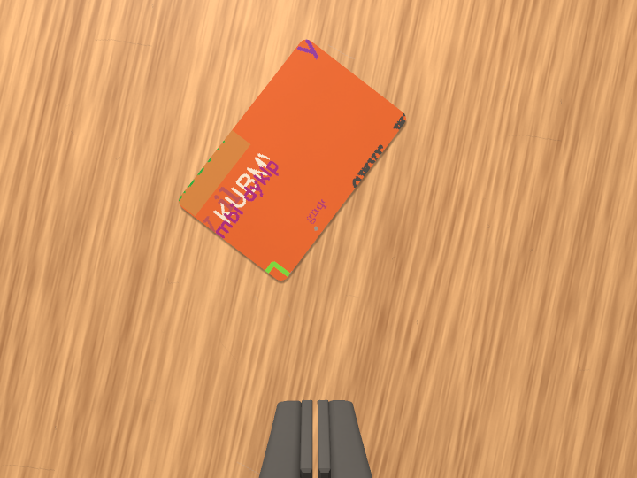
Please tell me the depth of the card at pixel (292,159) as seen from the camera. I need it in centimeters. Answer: 20.9
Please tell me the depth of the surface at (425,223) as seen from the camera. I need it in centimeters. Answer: 21.2
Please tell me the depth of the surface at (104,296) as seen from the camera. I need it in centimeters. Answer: 20.6
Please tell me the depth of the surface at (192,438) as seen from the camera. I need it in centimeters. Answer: 20.6
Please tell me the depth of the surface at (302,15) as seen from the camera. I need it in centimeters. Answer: 21.2
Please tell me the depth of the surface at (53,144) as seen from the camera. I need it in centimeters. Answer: 20.6
